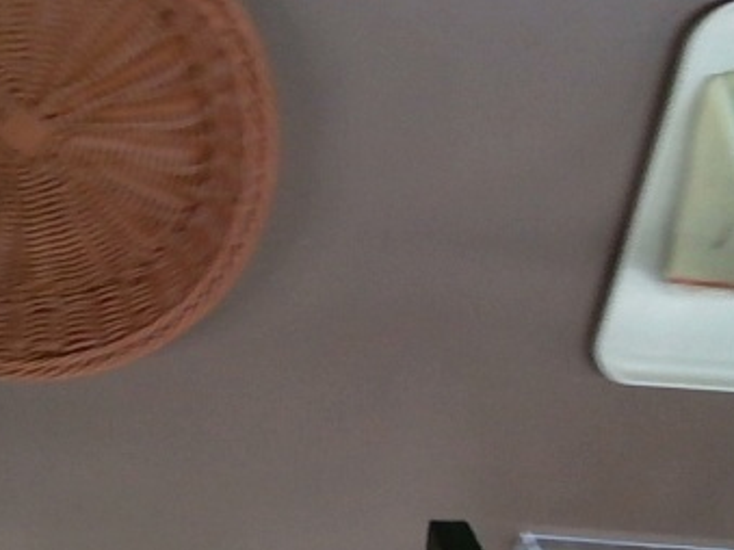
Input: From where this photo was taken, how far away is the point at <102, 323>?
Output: Approx. 51.1 cm.
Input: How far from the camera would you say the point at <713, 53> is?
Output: Approx. 54.6 cm.
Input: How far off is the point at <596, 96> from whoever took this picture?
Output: Approx. 54.7 cm.
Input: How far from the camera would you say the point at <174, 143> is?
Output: Approx. 49.5 cm.
